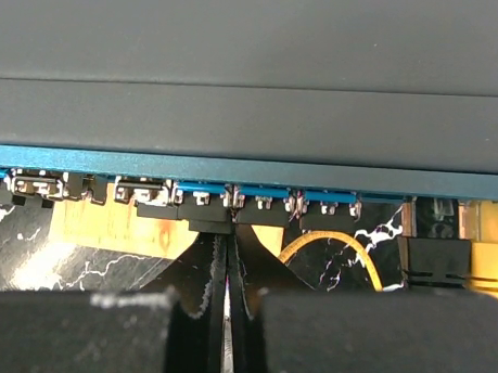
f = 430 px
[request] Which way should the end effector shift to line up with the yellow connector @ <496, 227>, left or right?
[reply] Right, as far as I can tell.
